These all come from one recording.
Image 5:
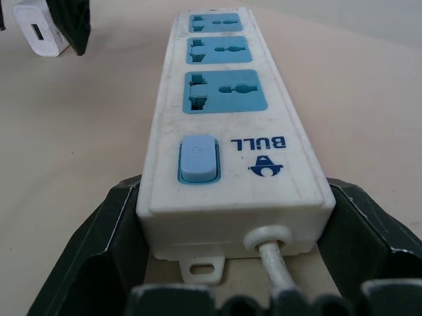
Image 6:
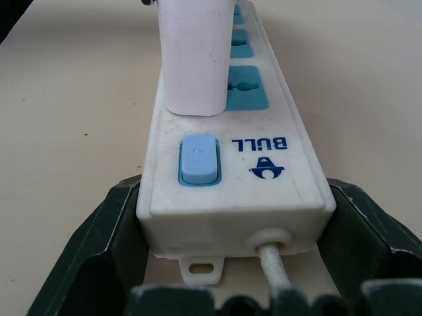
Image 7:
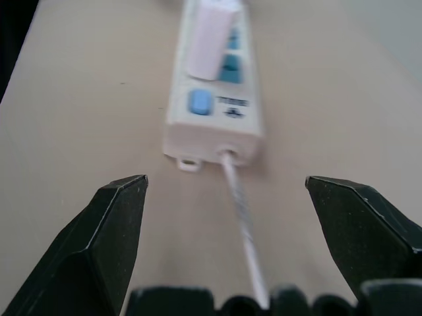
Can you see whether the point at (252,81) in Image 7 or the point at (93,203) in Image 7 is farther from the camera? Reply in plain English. The point at (252,81) in Image 7 lies farther out.
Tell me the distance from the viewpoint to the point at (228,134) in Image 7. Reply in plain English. It's roughly 6.2 inches from the lens.
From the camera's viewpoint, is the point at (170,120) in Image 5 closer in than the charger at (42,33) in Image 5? yes
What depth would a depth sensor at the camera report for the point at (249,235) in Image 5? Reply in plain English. About 2.9 inches from the camera.
